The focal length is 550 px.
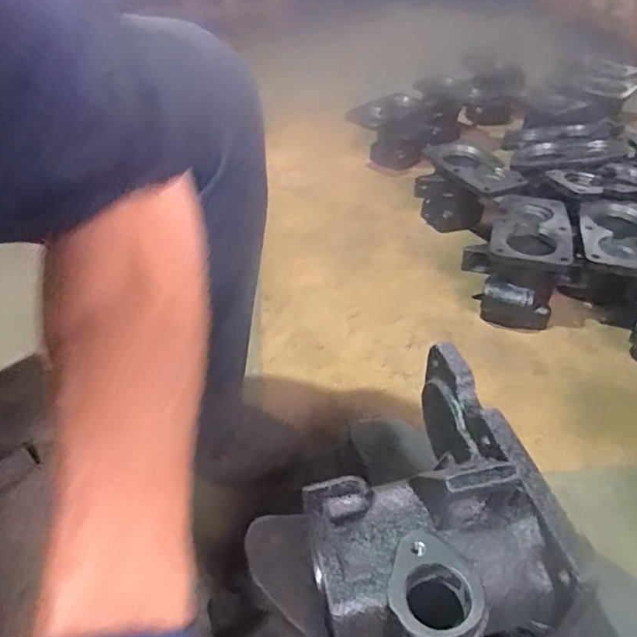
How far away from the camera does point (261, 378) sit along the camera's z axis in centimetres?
76.5

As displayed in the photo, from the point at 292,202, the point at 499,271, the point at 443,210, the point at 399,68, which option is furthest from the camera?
the point at 399,68

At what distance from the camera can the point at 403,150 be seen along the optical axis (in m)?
1.257

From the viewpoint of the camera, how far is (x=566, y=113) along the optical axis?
3.961 feet

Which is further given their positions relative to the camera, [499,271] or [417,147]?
[417,147]

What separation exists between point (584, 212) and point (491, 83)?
1.883ft

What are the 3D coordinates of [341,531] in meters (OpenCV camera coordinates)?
(0.012, 0.115, 0.294)

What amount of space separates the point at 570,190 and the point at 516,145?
0.710 feet

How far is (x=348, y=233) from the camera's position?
1.084m

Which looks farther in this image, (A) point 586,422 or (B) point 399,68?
(B) point 399,68

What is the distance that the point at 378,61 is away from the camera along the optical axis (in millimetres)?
1387

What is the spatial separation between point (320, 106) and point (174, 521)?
4.210 ft

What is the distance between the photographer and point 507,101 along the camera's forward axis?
1268mm

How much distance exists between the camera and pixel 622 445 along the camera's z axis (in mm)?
677

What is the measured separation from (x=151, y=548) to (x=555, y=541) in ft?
0.649

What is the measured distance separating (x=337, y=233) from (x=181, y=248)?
83.3 centimetres

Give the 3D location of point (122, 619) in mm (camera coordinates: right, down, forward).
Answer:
(-72, 110, 200)

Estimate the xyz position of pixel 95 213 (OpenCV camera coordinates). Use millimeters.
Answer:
(-94, -44, 234)

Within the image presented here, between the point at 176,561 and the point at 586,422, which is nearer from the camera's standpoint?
the point at 176,561

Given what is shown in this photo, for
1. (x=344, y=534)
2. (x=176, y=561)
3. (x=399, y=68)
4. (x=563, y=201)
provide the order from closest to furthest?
(x=176, y=561) → (x=344, y=534) → (x=563, y=201) → (x=399, y=68)

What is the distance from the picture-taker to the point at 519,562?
11.31 inches

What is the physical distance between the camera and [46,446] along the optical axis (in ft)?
2.198

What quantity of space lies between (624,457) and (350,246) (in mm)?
566
